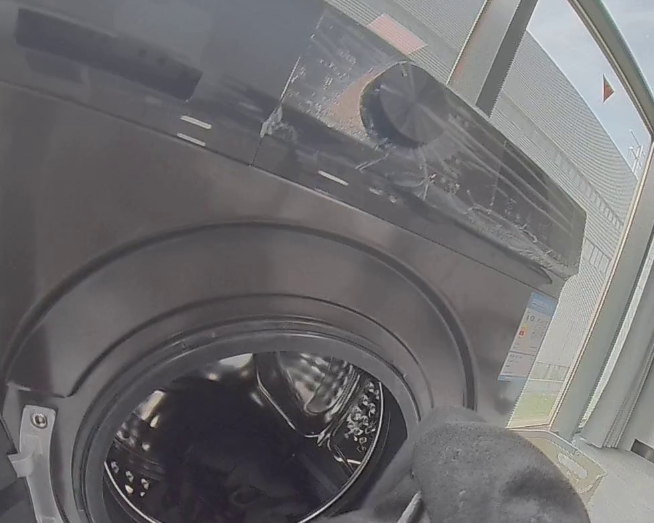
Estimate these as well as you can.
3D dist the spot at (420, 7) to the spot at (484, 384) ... 40.0 in
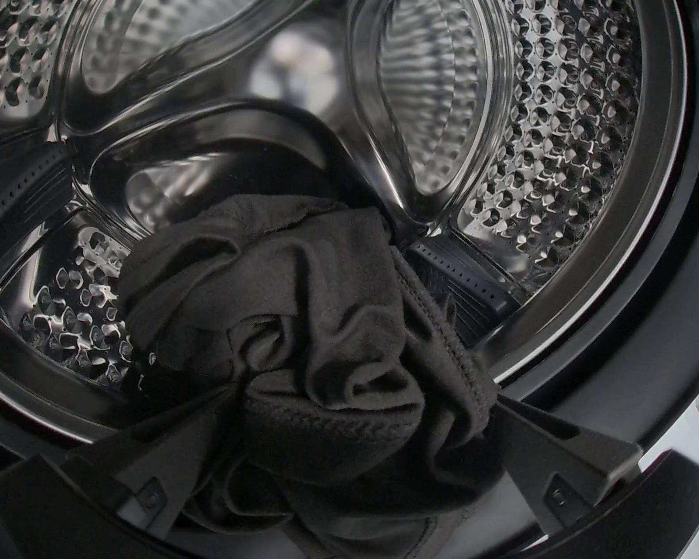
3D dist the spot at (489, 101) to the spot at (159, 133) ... 14.9 in
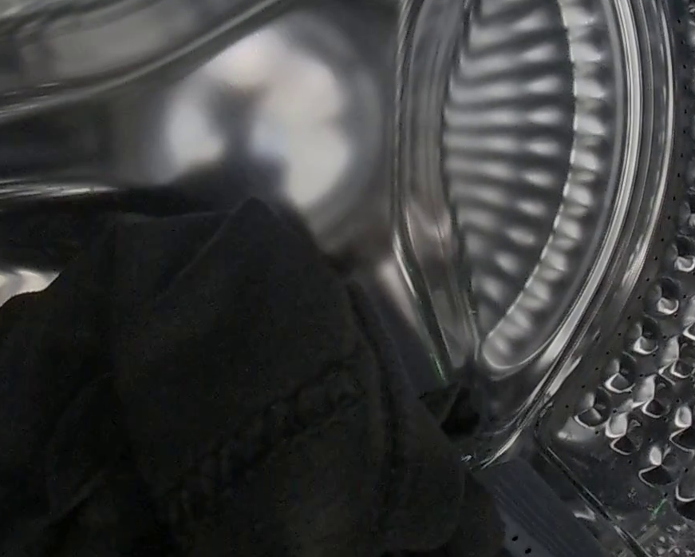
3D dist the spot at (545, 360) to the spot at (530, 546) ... 5.1 in
